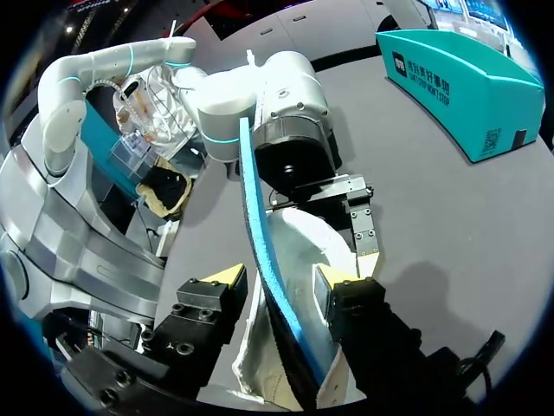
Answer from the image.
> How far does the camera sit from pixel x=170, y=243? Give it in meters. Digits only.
0.811
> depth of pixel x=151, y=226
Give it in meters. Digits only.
0.937
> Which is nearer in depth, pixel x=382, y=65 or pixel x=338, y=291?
pixel x=338, y=291
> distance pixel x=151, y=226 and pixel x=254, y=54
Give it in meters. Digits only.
2.235
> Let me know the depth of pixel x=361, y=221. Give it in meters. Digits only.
0.158
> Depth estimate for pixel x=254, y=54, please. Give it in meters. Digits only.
1.781
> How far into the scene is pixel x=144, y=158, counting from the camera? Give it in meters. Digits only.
1.738
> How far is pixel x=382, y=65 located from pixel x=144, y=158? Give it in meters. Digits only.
2.395
